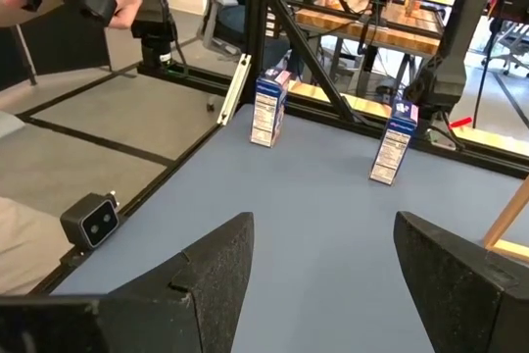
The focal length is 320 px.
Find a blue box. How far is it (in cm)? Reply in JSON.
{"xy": [400, 128], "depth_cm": 47.4}
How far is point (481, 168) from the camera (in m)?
0.63
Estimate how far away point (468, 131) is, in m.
0.71
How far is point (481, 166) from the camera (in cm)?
62.7
